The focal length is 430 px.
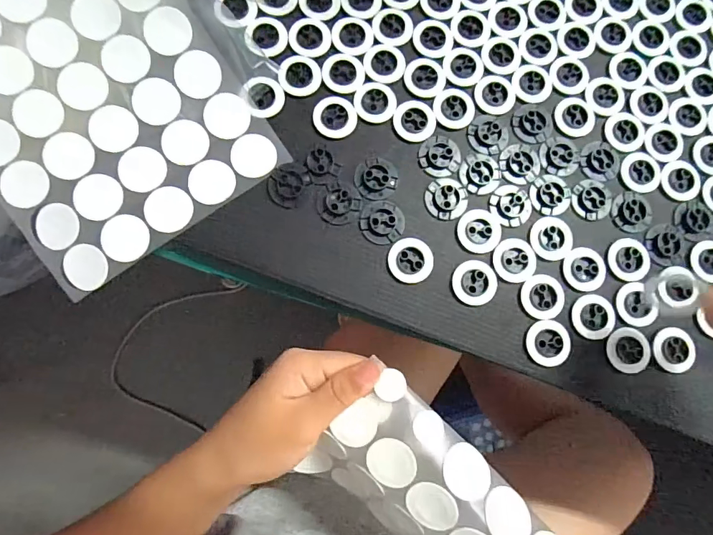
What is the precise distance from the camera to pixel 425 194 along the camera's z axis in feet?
0.919

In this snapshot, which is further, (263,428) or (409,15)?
(409,15)

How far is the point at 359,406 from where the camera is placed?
249 mm

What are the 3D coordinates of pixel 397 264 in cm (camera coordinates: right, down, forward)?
(2.6, -0.2, 27.1)

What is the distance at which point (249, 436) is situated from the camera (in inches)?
9.18

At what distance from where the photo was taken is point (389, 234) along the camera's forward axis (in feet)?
0.900

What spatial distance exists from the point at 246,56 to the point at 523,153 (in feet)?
0.627

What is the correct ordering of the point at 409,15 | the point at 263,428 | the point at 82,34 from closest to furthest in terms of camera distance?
the point at 263,428
the point at 82,34
the point at 409,15

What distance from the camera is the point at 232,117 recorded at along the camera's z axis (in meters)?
0.272

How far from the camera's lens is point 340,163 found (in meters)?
0.277

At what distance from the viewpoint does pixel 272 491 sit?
0.373m

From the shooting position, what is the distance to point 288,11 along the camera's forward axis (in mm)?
289

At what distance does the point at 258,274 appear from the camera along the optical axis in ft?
0.874

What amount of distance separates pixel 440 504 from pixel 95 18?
34.5cm

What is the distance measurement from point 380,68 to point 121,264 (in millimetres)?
207

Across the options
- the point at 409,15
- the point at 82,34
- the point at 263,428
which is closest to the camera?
the point at 263,428

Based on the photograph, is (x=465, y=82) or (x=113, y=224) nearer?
(x=113, y=224)

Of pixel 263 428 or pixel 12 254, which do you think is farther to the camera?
pixel 12 254

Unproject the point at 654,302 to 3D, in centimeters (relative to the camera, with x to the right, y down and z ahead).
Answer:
(19.4, 2.3, 28.2)

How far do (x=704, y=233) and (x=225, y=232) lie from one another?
1.041 feet

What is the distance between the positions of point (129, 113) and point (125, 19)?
56mm

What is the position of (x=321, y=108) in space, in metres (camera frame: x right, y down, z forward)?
(-0.023, -0.103, 0.281)

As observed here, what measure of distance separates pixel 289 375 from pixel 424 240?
0.383ft
